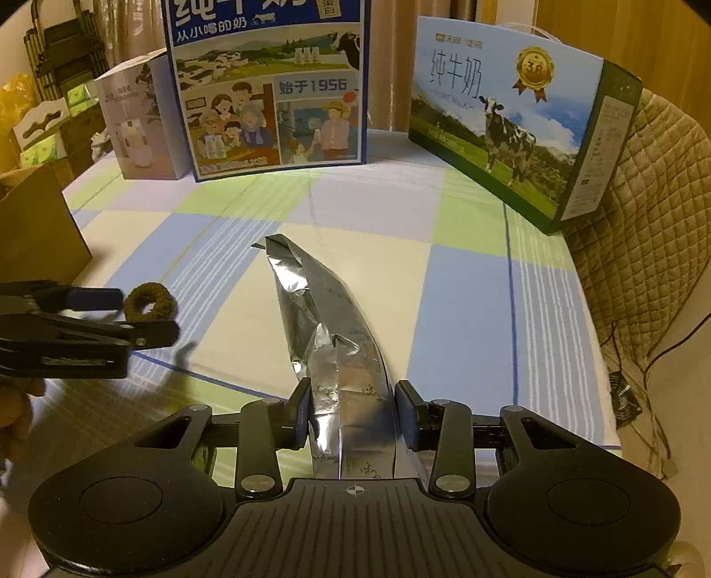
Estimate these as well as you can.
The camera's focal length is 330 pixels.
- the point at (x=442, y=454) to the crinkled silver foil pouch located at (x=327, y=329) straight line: 2.6 inches
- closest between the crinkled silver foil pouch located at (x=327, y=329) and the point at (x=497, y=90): The crinkled silver foil pouch located at (x=327, y=329)
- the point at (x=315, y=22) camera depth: 9.9 inches
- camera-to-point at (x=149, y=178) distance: 15.6 inches
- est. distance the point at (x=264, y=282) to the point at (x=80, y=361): 6.3 inches
